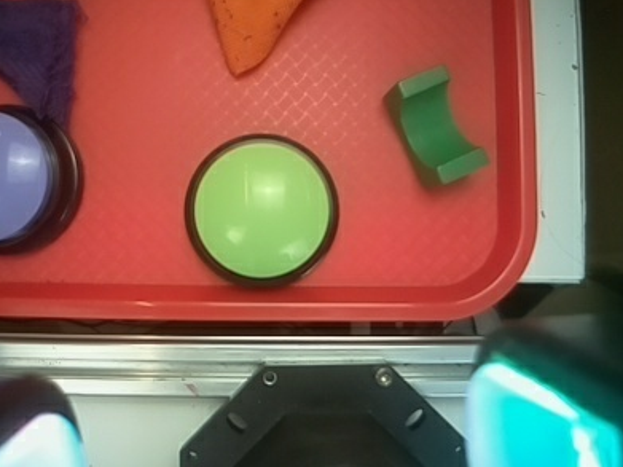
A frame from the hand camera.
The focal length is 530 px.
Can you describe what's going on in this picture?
A red tray holds a green dome with a black rim, a similar bluish-purple one, a green curved block, a purple piece of fabric and an orange item with dark specks. Below the tray there is a metal rail and a dark bracket. Blurry shapes with bright cyan patches show in the lower corners.
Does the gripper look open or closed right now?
Open
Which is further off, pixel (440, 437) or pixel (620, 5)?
pixel (620, 5)
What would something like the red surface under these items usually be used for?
Carrying or holding things
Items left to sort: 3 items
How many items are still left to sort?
There are 3 items left to sort.
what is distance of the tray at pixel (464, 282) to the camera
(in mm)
306
